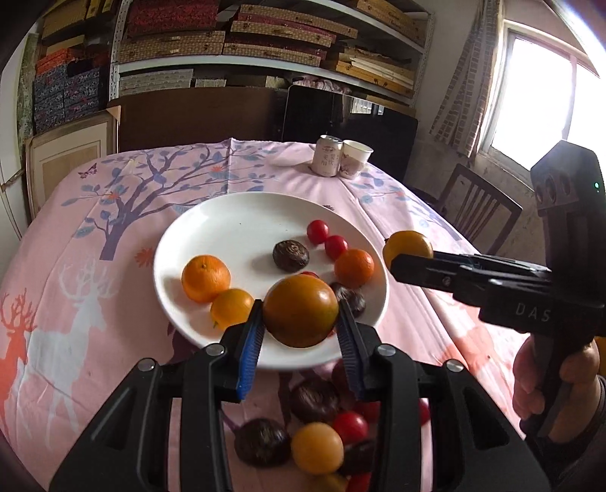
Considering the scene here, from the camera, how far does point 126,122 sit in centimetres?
77.3

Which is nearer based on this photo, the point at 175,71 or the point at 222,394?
the point at 222,394

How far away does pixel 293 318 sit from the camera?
3.98 inches

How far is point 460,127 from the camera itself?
1040 millimetres

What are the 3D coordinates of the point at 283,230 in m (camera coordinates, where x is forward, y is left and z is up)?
(0.324, 0.023, 0.026)

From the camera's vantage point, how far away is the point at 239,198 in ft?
1.049

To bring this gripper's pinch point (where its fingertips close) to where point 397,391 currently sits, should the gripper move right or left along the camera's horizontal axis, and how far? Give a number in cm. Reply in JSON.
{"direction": "right", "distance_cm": 2.8}

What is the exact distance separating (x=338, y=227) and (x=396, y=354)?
266 millimetres

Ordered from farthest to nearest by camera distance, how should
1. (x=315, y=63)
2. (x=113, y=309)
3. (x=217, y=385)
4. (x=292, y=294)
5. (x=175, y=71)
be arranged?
(x=315, y=63), (x=175, y=71), (x=113, y=309), (x=292, y=294), (x=217, y=385)

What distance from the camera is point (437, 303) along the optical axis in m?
0.277

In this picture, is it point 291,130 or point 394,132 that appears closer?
point 291,130

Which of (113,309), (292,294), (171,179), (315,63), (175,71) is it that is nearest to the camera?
(292,294)

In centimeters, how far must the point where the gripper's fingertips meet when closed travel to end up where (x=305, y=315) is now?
3.0

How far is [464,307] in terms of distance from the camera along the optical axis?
278 millimetres

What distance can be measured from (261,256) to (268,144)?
18.35 inches

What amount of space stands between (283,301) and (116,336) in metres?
0.189

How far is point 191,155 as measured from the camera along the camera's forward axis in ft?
1.597

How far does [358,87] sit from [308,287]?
5.152 ft

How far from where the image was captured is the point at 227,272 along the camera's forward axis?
21.2 cm

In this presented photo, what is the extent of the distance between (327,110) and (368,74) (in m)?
0.398

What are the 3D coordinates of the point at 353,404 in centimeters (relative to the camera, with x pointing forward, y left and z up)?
(15.6, -4.3, -12.6)

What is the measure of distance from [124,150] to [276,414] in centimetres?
125.9

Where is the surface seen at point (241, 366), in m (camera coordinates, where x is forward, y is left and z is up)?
(0.070, 0.020, -0.039)

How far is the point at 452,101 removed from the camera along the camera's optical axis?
104.4cm

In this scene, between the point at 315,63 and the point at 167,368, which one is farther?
the point at 315,63

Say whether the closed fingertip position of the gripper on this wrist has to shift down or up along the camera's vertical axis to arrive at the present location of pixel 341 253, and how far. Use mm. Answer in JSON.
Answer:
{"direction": "up", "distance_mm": 30}

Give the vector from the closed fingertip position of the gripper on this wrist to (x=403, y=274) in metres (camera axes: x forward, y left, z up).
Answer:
(0.005, -0.065, 0.019)
